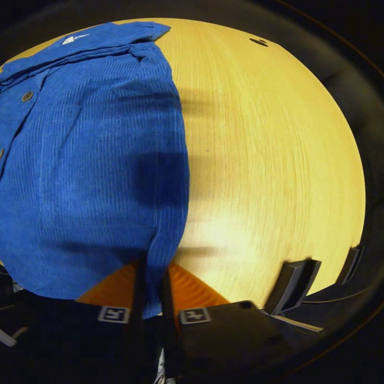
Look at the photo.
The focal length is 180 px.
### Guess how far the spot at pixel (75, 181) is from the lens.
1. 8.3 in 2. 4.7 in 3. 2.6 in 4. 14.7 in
2

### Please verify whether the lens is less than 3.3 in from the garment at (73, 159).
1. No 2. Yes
1

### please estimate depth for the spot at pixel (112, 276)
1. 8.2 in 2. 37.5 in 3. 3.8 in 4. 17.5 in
3

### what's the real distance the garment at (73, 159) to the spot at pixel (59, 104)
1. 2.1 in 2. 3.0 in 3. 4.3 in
2

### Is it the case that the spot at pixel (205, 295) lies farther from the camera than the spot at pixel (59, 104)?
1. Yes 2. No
2

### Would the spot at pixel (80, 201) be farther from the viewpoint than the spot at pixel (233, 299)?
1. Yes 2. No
2

